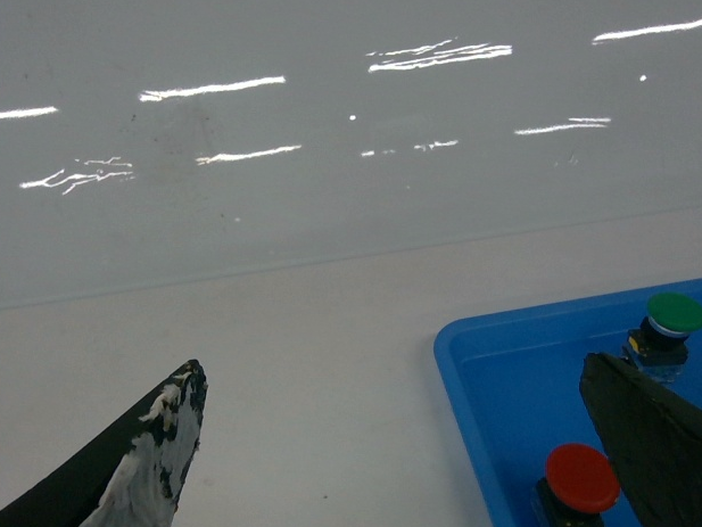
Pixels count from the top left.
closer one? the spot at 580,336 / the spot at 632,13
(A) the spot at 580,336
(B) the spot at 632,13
(A)
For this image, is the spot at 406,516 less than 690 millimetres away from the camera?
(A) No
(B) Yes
(B)
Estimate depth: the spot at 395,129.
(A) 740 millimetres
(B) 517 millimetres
(B)
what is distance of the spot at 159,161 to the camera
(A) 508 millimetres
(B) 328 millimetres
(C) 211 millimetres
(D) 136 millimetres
(A)
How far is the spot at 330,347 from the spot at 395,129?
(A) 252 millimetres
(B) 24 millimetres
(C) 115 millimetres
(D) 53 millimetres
(A)
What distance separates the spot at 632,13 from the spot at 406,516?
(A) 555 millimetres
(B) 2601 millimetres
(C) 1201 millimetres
(A)
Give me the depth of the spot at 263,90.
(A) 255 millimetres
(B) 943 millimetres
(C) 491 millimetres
(C)
